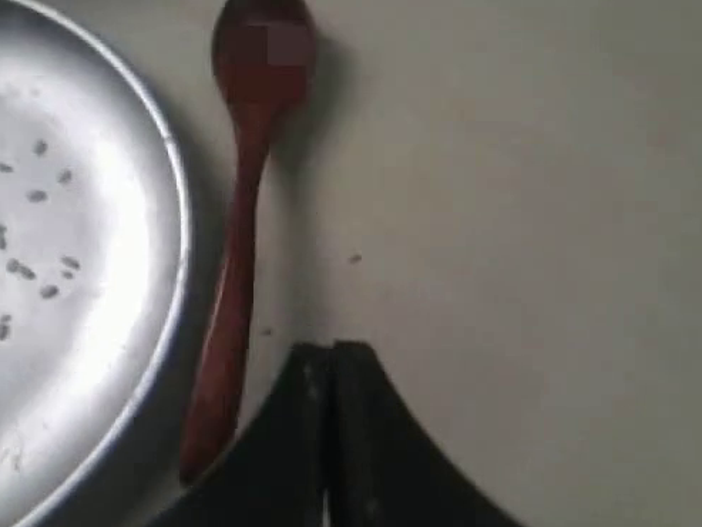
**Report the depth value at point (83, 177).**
23.0 cm

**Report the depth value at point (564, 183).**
26.7 cm

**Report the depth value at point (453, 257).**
25.1 cm

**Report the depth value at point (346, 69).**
26.9 cm

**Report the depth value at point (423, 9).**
28.2 cm

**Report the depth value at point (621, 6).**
29.8 cm

